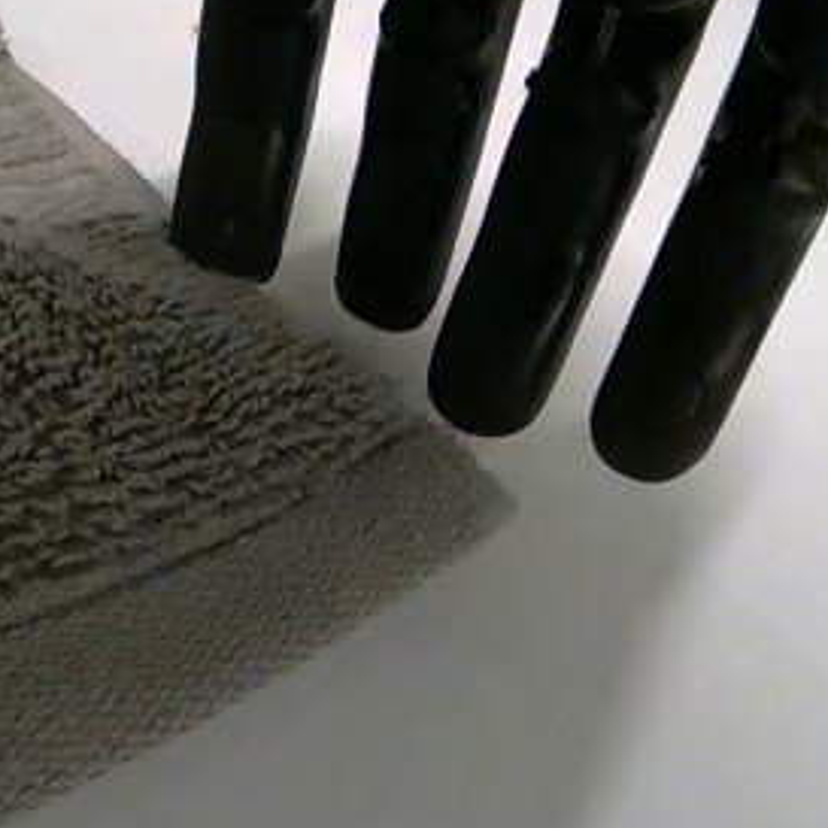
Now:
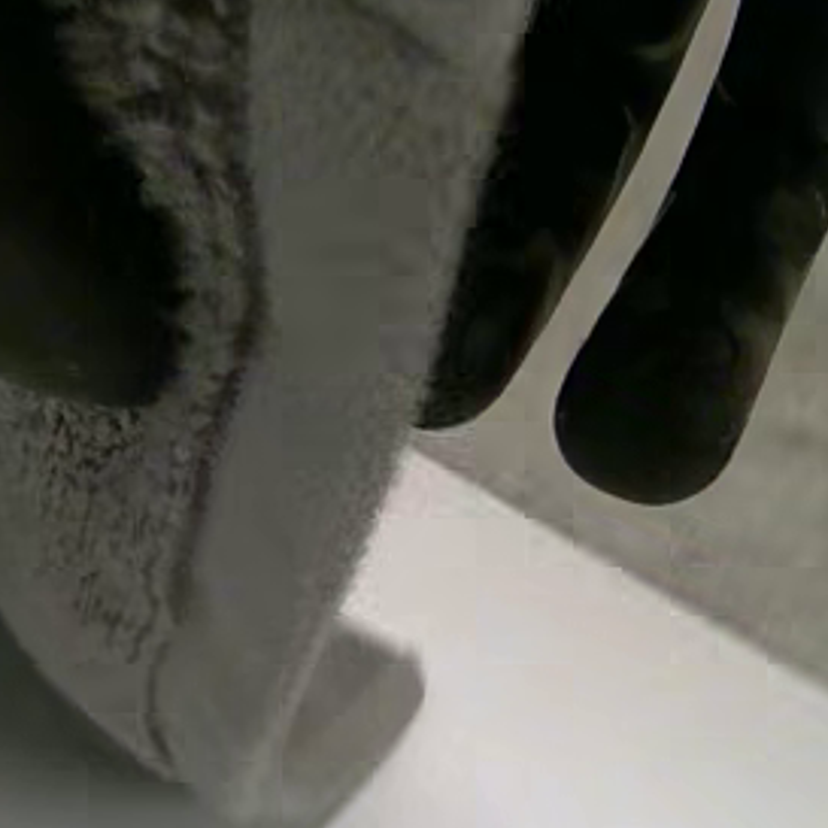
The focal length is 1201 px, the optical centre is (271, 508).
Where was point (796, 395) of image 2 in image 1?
out of view
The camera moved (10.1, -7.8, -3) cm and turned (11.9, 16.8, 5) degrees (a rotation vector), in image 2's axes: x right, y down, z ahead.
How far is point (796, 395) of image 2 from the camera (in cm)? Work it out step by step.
In image 1: out of view, so can't triangulate
Depth by eye ≈ 59.8 cm
